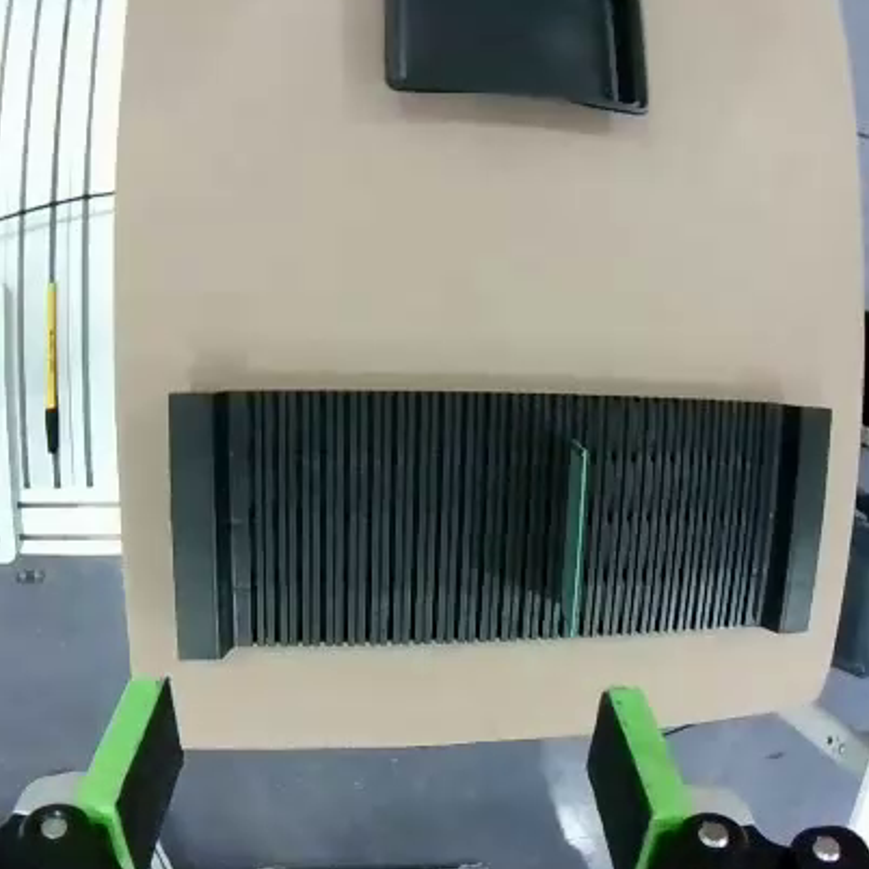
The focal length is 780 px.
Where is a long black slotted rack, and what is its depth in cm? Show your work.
Position in the image: (394, 517)
Opposite edges: (497, 394), (507, 640)
Apparent size = √((507 - 497)² + (640 - 394)²) = 246 px
Real size ≈ 17.7 cm
Depth = focal length × real size / apparent size = 780 × 17.7 / 246 = 56.1 cm
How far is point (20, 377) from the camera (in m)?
0.628
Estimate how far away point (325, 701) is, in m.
0.564
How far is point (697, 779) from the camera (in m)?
1.662
